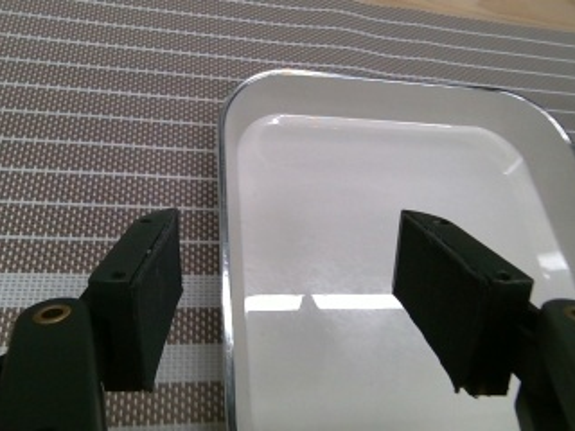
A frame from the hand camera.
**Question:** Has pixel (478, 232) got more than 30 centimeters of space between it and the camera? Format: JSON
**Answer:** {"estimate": false}

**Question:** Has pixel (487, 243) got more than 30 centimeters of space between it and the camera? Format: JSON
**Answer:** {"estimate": false}

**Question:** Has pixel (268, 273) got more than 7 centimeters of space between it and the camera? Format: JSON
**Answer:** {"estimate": true}

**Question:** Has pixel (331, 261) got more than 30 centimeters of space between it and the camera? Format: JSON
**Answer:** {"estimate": false}

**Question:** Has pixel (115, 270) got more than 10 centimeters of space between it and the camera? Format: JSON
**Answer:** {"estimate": false}

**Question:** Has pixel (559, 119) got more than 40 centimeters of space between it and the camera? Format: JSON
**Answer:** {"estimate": false}

